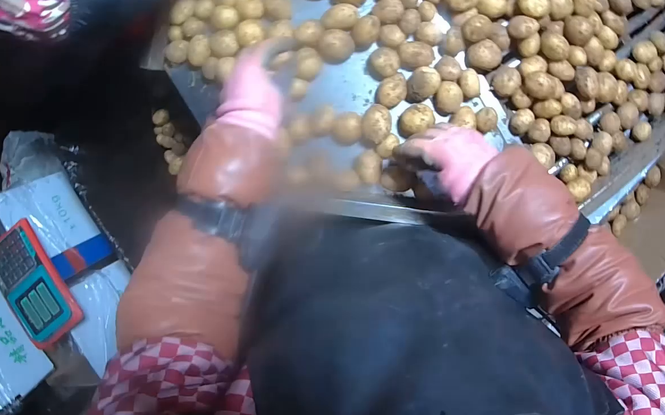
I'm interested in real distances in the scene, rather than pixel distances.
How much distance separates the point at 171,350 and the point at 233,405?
102 mm

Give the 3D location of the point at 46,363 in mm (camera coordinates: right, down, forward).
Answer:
(-783, 473, 658)

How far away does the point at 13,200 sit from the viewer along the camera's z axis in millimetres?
605

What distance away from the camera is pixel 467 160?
36.0cm

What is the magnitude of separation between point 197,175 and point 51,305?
20.50 inches

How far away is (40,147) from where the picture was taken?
925 millimetres

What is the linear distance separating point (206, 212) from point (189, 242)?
0.036m

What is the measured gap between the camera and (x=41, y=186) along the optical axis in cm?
71.1

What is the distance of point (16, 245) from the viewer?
0.502m

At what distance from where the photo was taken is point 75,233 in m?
0.769

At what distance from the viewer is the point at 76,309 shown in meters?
0.547

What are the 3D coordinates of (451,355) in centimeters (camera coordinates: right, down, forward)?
(7.2, 9.2, 19.1)

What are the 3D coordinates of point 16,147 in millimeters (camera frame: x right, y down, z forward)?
(-1079, -167, 810)

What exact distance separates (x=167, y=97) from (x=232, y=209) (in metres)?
0.671

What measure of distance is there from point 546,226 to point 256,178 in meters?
0.302

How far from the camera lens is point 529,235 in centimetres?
30.8

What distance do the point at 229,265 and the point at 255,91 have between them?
18.8cm

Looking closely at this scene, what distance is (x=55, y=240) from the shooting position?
68.8 centimetres
